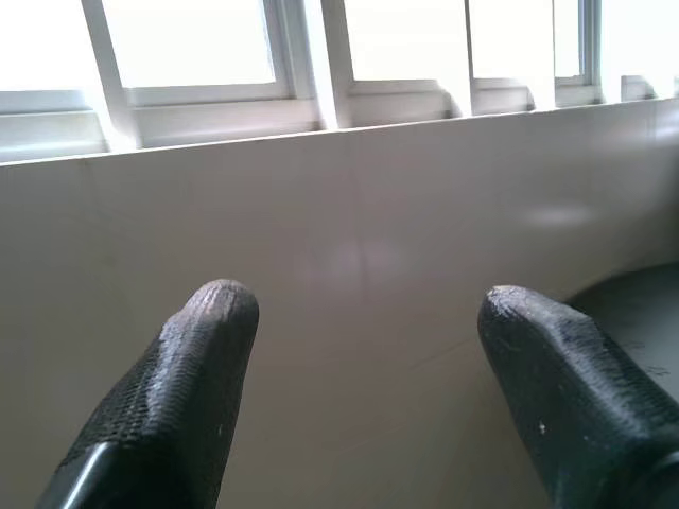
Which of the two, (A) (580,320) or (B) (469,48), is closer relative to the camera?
(A) (580,320)

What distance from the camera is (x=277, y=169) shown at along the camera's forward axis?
0.329 meters

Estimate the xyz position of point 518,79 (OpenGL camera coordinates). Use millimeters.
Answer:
(256, 259, -624)

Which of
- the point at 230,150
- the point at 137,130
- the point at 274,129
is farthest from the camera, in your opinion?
the point at 274,129

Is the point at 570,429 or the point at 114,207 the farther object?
the point at 114,207

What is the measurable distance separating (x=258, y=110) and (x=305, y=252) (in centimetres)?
15.2

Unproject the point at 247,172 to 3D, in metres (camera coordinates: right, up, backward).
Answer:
(-0.069, 0.062, -0.316)

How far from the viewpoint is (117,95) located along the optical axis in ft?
1.024

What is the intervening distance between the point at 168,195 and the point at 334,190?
5.26 inches

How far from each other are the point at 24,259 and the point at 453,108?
474 millimetres

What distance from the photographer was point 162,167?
0.930 ft

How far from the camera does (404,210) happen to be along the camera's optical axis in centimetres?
41.0

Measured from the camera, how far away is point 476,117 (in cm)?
45.1

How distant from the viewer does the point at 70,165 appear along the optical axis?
0.254m

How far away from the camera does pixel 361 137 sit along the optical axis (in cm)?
36.9

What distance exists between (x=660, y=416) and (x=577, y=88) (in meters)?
0.807

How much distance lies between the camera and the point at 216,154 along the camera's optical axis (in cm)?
30.2

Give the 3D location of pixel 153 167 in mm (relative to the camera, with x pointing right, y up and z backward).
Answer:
(-122, 58, -280)

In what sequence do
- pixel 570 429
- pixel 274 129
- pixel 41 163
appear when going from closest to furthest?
pixel 570 429, pixel 41 163, pixel 274 129

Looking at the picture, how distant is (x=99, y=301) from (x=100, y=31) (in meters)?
0.188

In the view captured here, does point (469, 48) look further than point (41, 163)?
Yes

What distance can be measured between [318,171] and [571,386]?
30.2 cm

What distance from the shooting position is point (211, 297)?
84mm
